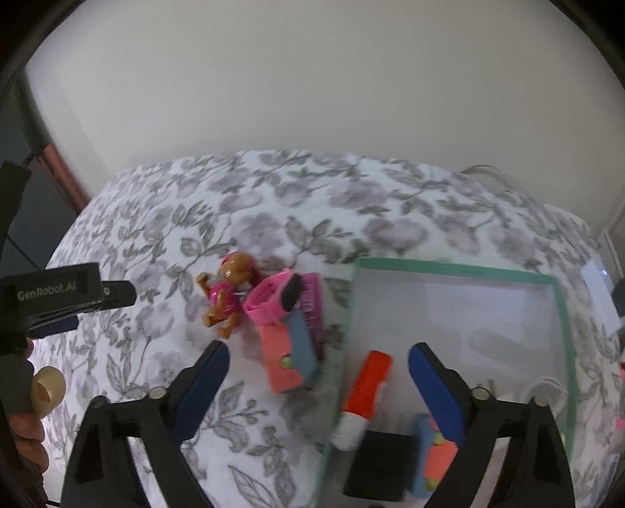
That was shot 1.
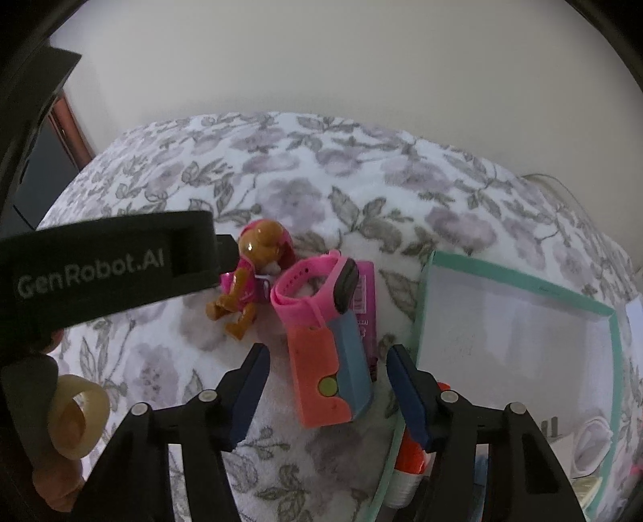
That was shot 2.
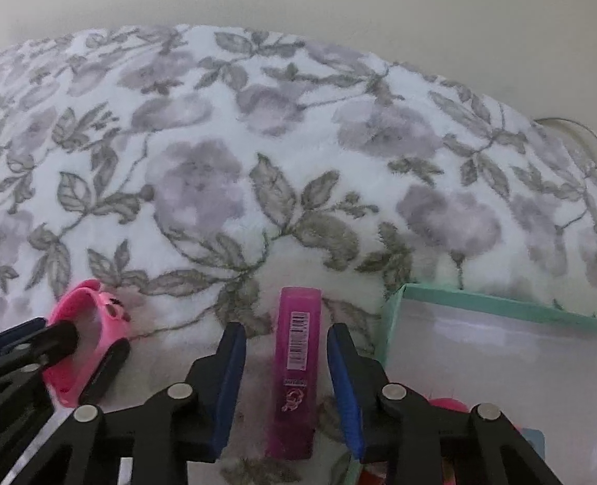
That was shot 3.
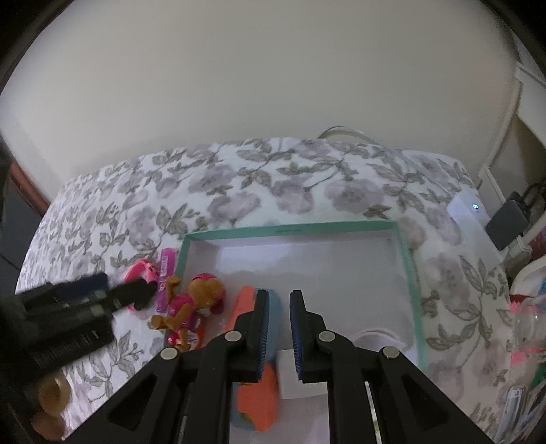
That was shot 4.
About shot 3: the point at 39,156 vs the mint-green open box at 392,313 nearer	mint-green open box at 392,313
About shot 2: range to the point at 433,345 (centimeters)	14.4
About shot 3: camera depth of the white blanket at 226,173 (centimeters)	18.7
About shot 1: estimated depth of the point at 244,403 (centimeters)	17.5
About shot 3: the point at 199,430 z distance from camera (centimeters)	6.3
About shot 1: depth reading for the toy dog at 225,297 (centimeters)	19.4
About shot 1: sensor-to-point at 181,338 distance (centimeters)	21.3
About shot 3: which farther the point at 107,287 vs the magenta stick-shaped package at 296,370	point at 107,287
